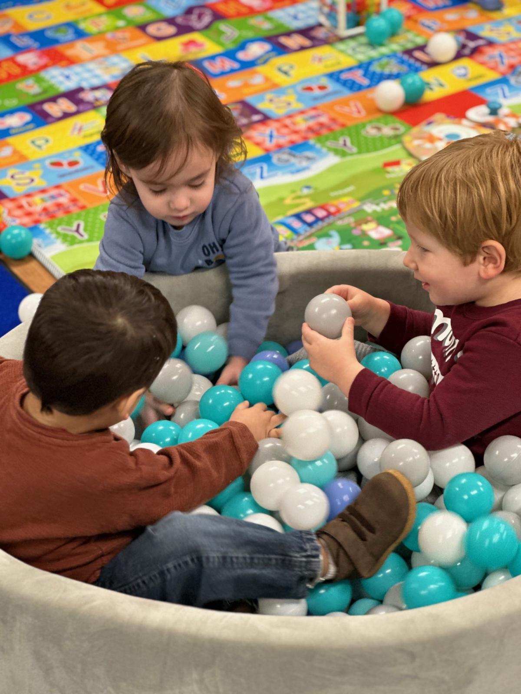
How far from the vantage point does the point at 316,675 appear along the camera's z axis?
0.90 meters

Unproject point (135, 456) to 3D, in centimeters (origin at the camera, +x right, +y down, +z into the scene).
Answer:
(-15, 13, 104)

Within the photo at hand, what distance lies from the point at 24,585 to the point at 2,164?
1.63m

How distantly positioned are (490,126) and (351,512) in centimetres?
150

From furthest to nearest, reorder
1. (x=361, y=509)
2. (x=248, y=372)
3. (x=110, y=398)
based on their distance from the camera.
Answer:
(x=248, y=372) → (x=361, y=509) → (x=110, y=398)

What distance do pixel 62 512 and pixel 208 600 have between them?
202mm

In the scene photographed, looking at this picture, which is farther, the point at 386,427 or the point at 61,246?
the point at 61,246

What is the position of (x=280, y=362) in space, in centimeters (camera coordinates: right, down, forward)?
(3, 3, 148)

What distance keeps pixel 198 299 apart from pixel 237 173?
0.24 metres

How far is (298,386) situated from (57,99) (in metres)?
1.64

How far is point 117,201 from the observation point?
144 centimetres

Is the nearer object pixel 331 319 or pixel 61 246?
pixel 331 319

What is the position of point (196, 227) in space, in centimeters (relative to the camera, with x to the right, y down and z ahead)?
(-11, -20, 146)

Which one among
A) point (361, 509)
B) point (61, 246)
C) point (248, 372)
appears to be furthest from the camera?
point (61, 246)

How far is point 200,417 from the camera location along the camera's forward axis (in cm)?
141

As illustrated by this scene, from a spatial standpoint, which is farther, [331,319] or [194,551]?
[331,319]

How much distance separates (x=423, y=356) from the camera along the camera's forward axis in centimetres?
138

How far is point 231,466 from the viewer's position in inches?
45.6

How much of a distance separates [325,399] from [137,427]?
12.5 inches

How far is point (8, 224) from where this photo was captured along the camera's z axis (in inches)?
83.3

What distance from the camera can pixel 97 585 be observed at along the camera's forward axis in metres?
1.02

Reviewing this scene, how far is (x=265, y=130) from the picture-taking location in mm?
2383

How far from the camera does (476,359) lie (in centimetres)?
111
